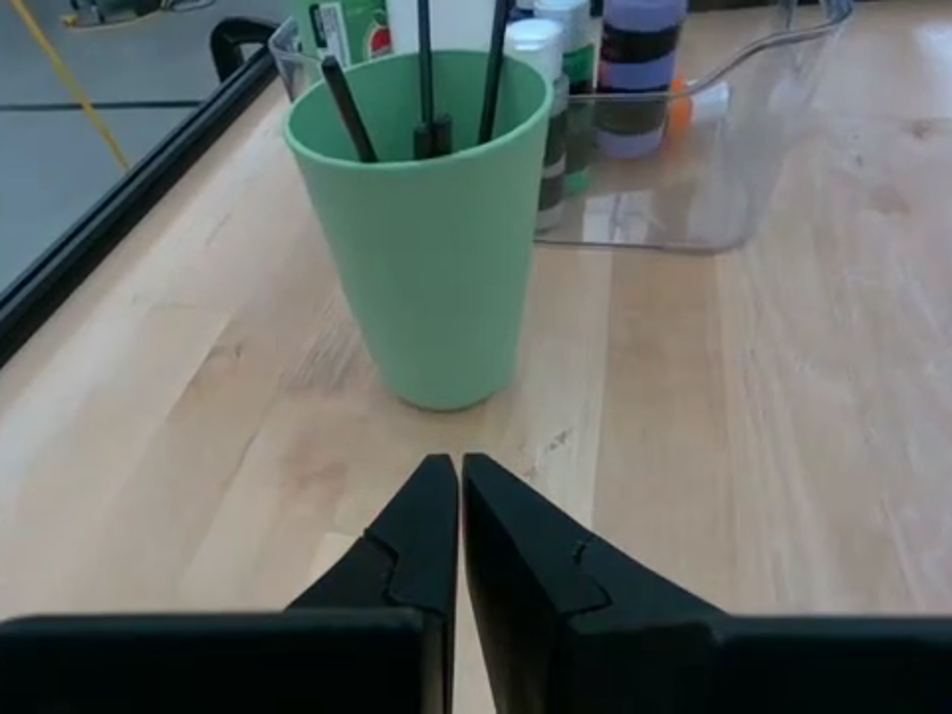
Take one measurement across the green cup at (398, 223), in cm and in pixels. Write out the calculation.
Actual size ≈ 7.6 cm
Endpoints: (316, 214), (533, 238)
Apparent size = √((533 - 316)² + (238 - 214)²) = 218 px
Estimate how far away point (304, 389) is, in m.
0.300
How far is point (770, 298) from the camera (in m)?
0.296
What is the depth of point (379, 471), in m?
0.262
